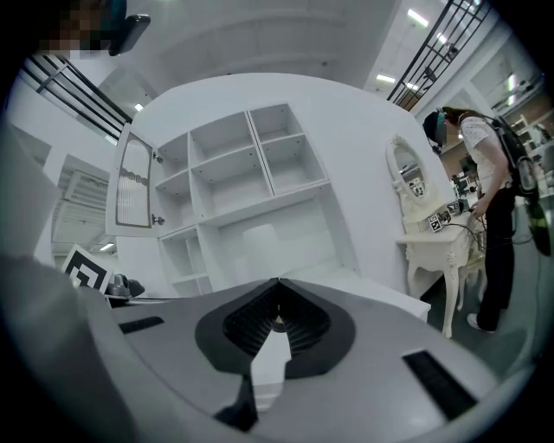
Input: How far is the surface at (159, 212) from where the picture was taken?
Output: approximately 0.629 m
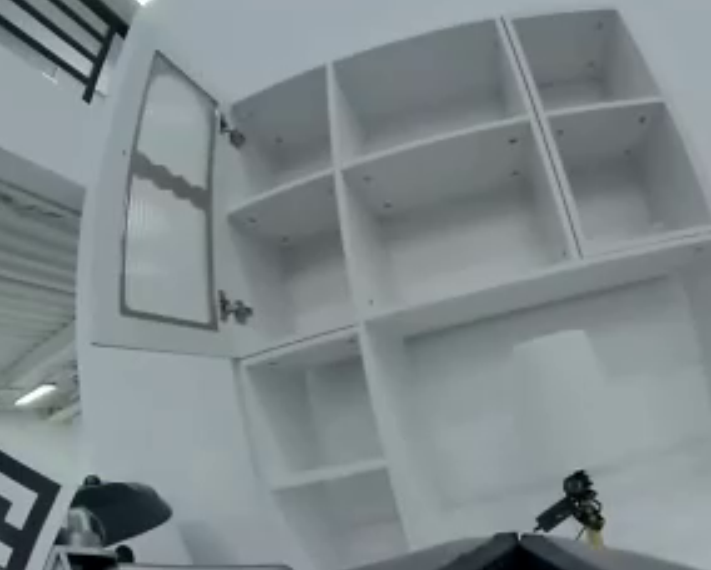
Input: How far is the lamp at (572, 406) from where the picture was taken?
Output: approximately 0.378 m
